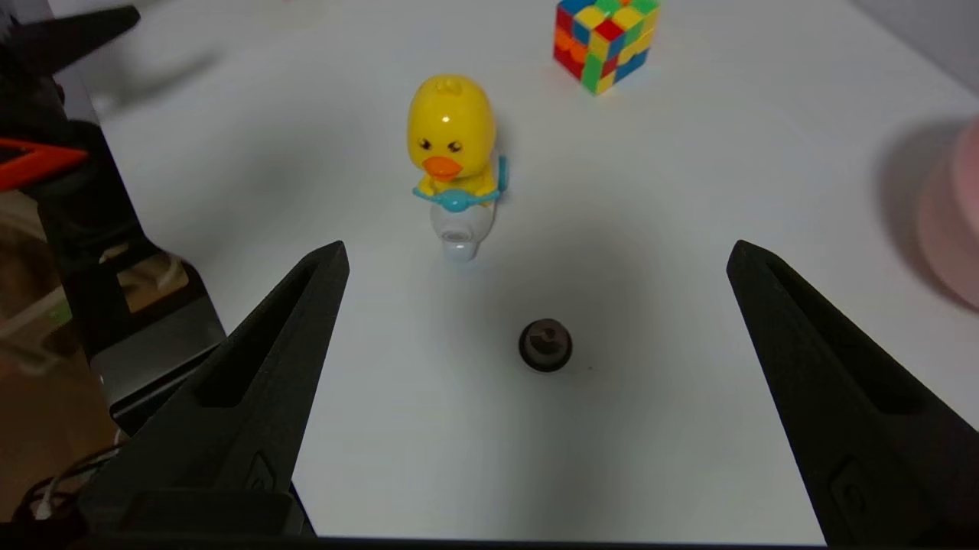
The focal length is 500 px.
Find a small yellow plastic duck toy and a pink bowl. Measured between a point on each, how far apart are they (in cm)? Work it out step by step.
Small yellow plastic duck toy: pixel (450, 115), depth ≈ 26.2 cm
Pink bowl: pixel (950, 197), depth ≈ 29.3 cm
Difference across the image ≈ 29.8 cm
Depth difference = 29.3 - 26.2 = 3.1 cm
Total distance = sqrt(difference across the image^2 + depth difference^2) = sqrt(29.8^2 + 3.1^2) = 30.0 cm
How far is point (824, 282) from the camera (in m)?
0.341
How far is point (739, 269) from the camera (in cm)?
11.3
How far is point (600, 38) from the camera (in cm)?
35.9
